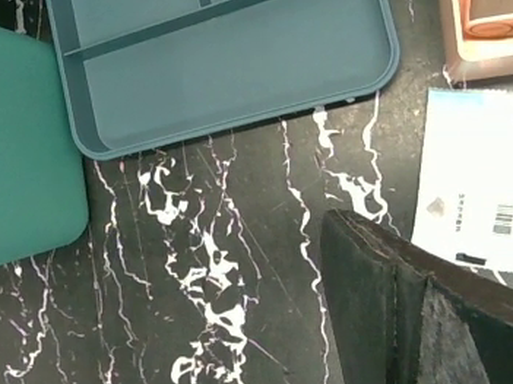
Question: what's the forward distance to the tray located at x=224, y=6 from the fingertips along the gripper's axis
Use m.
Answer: 0.224 metres

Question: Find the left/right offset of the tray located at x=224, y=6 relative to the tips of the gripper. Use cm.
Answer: right 4.0 centimetres

